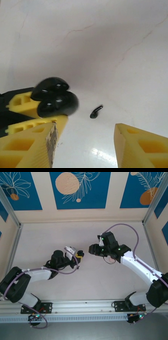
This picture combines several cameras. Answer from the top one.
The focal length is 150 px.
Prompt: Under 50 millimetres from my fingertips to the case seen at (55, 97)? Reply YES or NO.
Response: NO

